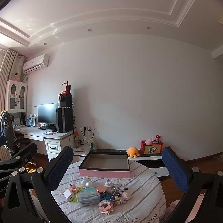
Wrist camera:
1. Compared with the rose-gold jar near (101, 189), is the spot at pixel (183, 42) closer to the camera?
No.
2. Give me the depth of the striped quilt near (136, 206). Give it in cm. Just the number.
28
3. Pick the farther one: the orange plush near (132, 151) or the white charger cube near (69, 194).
orange plush
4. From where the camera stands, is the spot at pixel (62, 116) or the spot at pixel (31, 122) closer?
spot at pixel (62, 116)
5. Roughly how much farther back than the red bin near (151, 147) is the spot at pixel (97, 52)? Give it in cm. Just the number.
33
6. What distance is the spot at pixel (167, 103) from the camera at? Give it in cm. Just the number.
164
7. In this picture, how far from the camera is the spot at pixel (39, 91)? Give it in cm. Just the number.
191
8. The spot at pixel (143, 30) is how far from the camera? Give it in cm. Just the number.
151
